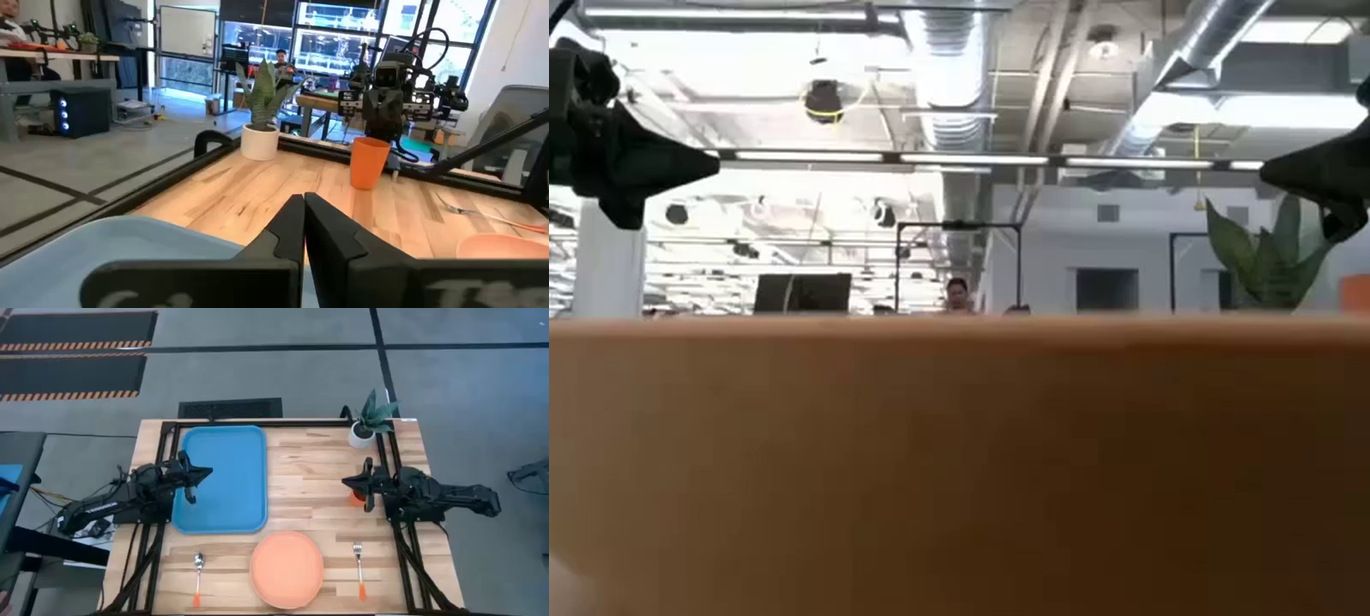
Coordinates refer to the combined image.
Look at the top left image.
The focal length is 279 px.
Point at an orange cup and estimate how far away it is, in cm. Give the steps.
Location: (370, 163)
Endpoints: (360, 189), (374, 138)
Apparent size = √((374 − 360)² + (189 − 138)²) = 53 px
Actual size ≈ 11.6 cm
Depth = focal length × actual size ÷ apparent size = 279 × 11.6 ÷ 53 = 61.1 cm
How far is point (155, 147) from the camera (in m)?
2.827
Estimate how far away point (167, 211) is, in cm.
42.4
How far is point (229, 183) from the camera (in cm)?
54.4
